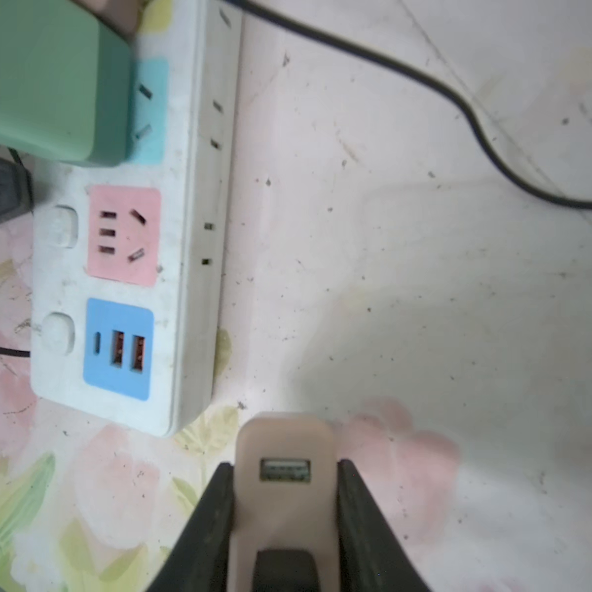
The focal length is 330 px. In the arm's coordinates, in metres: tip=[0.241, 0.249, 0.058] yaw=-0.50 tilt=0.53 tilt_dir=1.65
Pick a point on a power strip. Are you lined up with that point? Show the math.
Power strip: at (129, 233)
Where the gripper would land: (282, 481)
Error right in the picture ≈ -0.066 m
Error up in the picture ≈ 0.070 m
Picture right, in the arm's axes = (cos(yaw), sin(yaw)) = (cos(-0.50), sin(-0.50)) = (0.878, -0.479)
Picture up, in the arm's axes = (-sin(yaw), cos(yaw)) = (0.479, 0.878)
Move = error right · picture right + error up · picture up = -0.066 · (0.878, -0.479) + 0.070 · (0.479, 0.878) = (-0.024, 0.093) m
Goal = tip + move = (0.241, 0.249) + (-0.024, 0.093) = (0.217, 0.342) m
Distance to move = √((-0.024)² + 0.093²) = 0.096 m
Lined up (within 0.02 m)? 0.096 ≥ 0.02, so no
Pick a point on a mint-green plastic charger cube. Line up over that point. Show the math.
Mint-green plastic charger cube: at (34, 91)
Where the gripper would land: (282, 481)
Error right in the picture ≈ -0.066 m
Error up in the picture ≈ 0.102 m
Picture right, in the arm's axes = (cos(yaw), sin(yaw)) = (cos(-0.50), sin(-0.50)) = (0.878, -0.479)
Picture up, in the arm's axes = (-sin(yaw), cos(yaw)) = (0.479, 0.878)
Move = error right · picture right + error up · picture up = -0.066 · (0.878, -0.479) + 0.102 · (0.479, 0.878) = (-0.009, 0.121) m
Goal = tip + move = (0.241, 0.249) + (-0.009, 0.121) = (0.232, 0.370) m
Distance to move = √((-0.009)² + 0.121²) = 0.121 m
Lined up before the move (within 0.02 m)? 0.121 ≥ 0.02, so no
